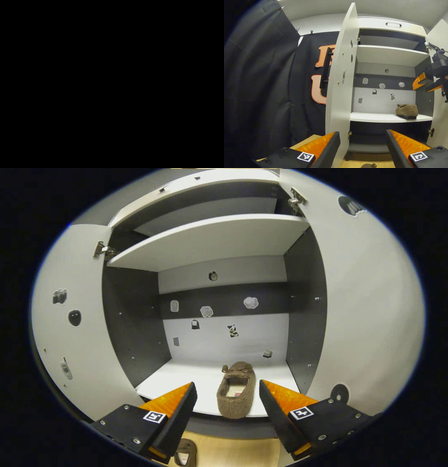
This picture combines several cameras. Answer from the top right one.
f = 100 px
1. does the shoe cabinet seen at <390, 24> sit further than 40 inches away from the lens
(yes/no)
no
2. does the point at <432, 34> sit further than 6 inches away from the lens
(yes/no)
yes
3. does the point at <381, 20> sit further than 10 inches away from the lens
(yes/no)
yes
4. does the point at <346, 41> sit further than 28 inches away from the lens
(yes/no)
no
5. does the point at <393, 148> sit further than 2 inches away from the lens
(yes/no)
yes
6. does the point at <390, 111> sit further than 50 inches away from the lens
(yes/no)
no
